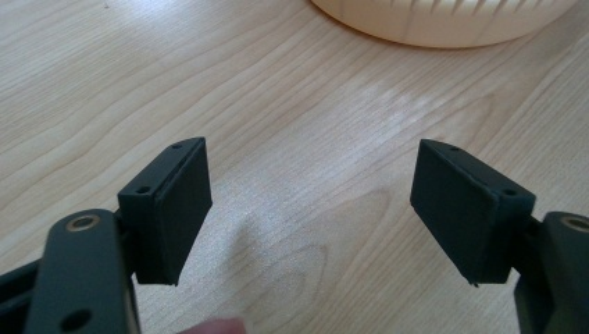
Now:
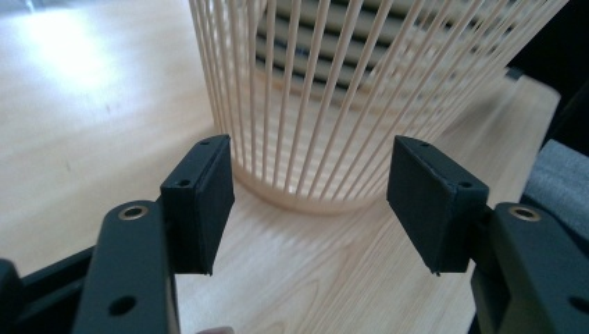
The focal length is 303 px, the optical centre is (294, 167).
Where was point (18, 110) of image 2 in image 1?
out of view
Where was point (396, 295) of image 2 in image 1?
[582, 166]
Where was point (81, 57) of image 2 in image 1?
out of view
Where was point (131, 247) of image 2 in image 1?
on the gripper
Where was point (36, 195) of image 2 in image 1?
[74, 37]
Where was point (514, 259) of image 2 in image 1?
on the gripper
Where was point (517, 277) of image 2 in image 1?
on the gripper
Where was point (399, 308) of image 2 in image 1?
out of view
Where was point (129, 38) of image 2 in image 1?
out of view
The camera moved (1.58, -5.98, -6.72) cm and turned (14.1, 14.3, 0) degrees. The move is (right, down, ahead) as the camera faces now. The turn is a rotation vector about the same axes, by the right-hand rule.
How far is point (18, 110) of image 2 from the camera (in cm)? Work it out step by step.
Same point in image 1: out of view, so can't triangulate
Depth by eye: about 28.3 cm
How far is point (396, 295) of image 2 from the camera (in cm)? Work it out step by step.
Same point in image 1: (582, 166)
Lens distortion: small
Without the rotation = (582, 166) rotated by (-14.1, -14.3, 0) degrees = (469, 236)
Disparity in x = 469 - 396 = 73 px
Pixels from centre = 469 - 294 = 175 px
Depth = (focal length * move right - pixels from centre * move ahead) / disparity = (303 * 1.58 - 175 * (-6.72)) / 73 = (478.74 - (-1176)) / 73 = 1654.74 / 73 = 22.7 cm
